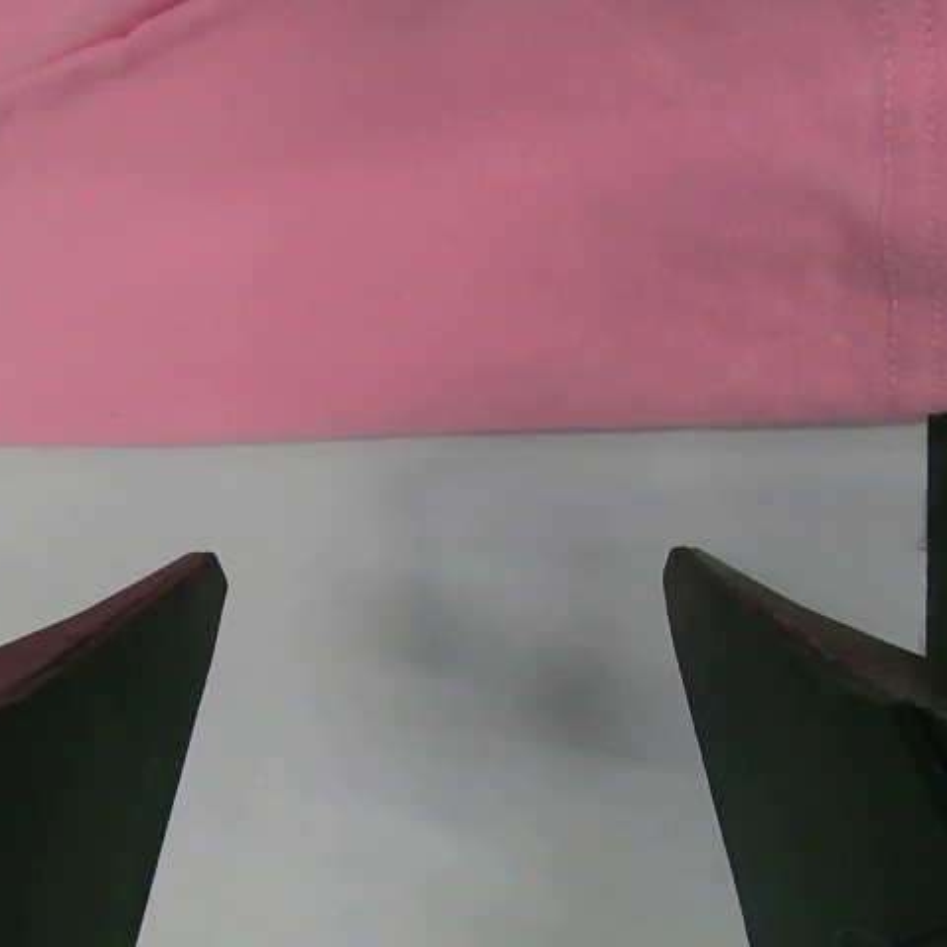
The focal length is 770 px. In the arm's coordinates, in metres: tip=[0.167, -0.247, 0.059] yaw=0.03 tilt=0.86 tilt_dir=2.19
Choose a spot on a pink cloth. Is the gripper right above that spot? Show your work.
Pink cloth: at (168, 221)
Going straight down, the gripper lands at: (551, 516)
Offset right in the picture ~ -0.116 m
Offset up in the picture ~ 0.077 m
Picture right, in the arm's axes = (cos(yaw), sin(yaw)) = (cos(0.03), sin(0.03)) = (1.000, 0.030)
Picture up, in the arm's axes = (-sin(yaw), cos(yaw)) = (-0.030, 1.000)
Move = offset right * picture right + offset up * picture up = -0.116 * (1.000, 0.030) + 0.077 * (-0.030, 1.000) = (-0.118, 0.074) m
Target = tip + move = (0.167, -0.247) + (-0.118, 0.074) = (0.049, -0.173) m
Length of the move = sqrt((-0.118)**2 + 0.074**2) = 0.139 m
Lined up (within 0.02 m)? 0.139 >= 0.02, so no
